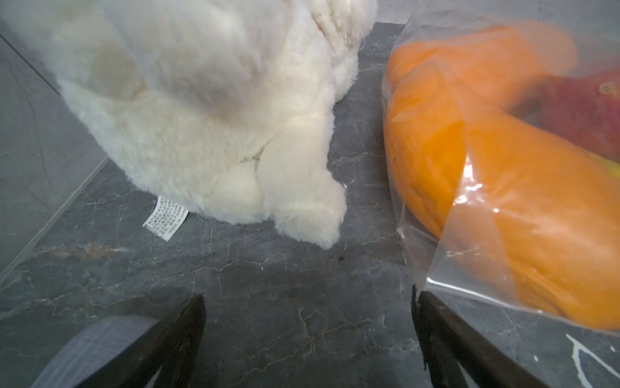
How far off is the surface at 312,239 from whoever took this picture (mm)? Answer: I'd say 121 mm.
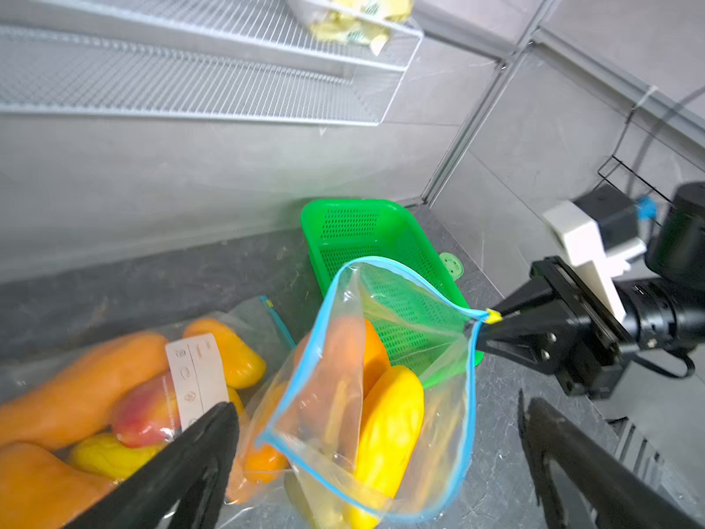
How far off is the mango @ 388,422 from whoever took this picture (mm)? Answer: I'd say 247 mm.
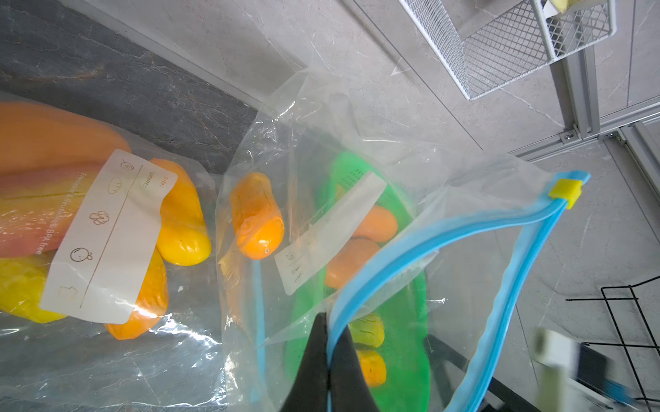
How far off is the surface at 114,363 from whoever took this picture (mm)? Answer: I'd say 220 mm.
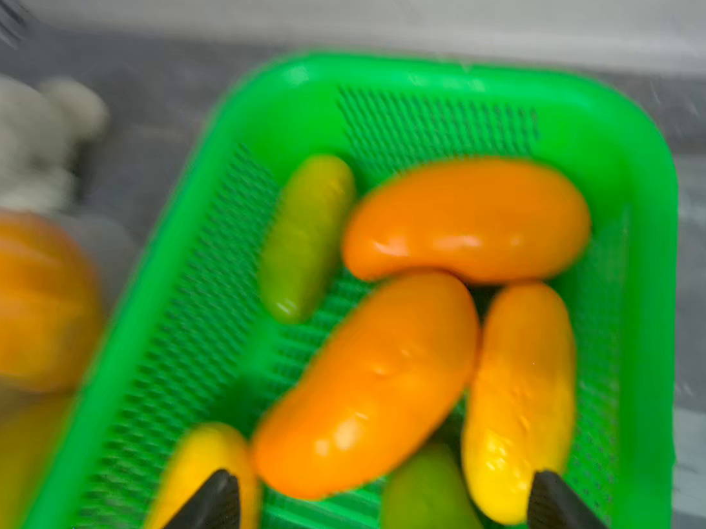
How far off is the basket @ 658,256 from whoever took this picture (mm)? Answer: I'd say 182 mm.
